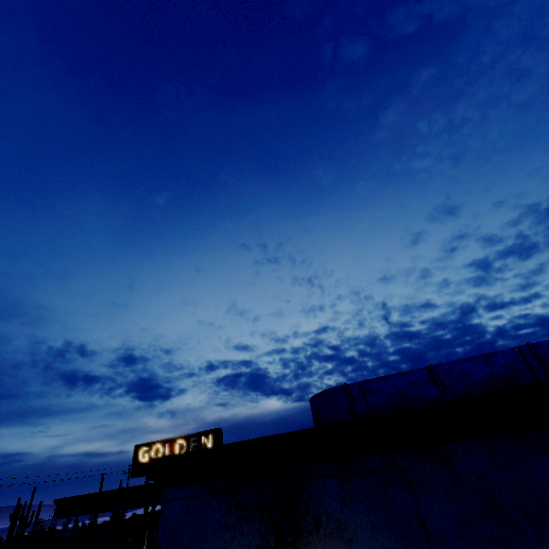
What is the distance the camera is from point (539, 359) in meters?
3.24

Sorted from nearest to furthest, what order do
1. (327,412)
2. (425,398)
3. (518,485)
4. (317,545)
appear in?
(518,485) → (317,545) → (425,398) → (327,412)

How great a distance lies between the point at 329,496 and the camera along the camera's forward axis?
2.44 m

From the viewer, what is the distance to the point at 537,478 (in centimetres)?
211

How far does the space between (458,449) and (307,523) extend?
1286 mm

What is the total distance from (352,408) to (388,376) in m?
0.57

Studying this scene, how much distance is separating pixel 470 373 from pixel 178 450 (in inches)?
673

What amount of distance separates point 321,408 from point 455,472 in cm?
175

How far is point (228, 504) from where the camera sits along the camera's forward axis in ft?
8.69

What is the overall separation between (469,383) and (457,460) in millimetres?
1314

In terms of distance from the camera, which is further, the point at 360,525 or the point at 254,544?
the point at 254,544

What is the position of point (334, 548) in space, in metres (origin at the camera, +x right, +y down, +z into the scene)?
(0.44, 2.02, 2.27)

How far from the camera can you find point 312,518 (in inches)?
94.7

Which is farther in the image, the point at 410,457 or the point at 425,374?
the point at 425,374

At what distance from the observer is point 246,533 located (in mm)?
2500

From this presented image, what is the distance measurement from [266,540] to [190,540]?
27.4 inches

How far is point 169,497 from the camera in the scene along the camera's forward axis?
9.29ft

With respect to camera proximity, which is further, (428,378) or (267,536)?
(428,378)

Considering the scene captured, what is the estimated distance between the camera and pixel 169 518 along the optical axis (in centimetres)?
275

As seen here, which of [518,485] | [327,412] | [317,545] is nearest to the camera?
[518,485]

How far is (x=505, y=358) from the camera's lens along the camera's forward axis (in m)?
3.35

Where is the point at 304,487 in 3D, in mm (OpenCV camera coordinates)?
(244, 1753, 2525)

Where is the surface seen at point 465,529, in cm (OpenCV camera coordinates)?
(128, 172, 210)
